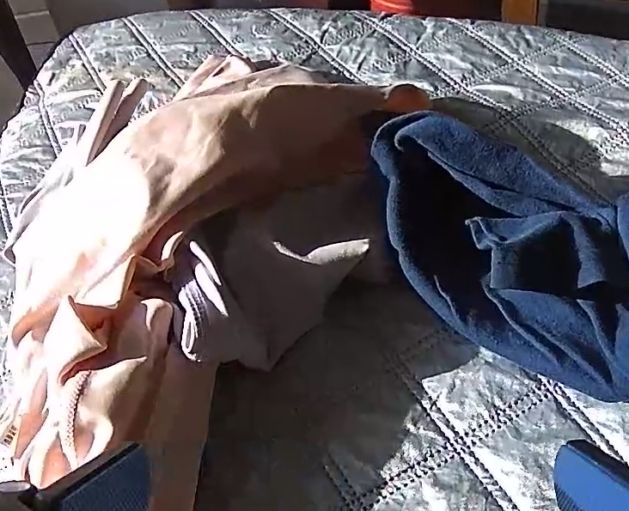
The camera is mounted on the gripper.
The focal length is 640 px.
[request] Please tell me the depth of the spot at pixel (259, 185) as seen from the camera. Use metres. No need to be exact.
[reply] I'd say 0.30 m.
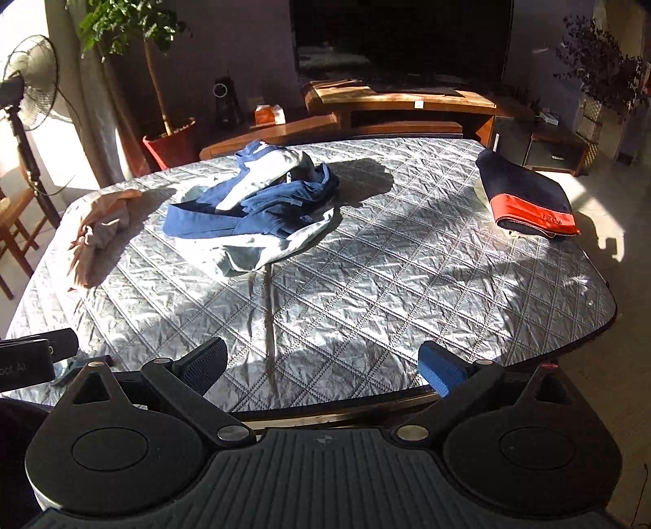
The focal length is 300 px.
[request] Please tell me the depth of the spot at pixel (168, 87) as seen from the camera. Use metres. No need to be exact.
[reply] I'd say 1.02 m.
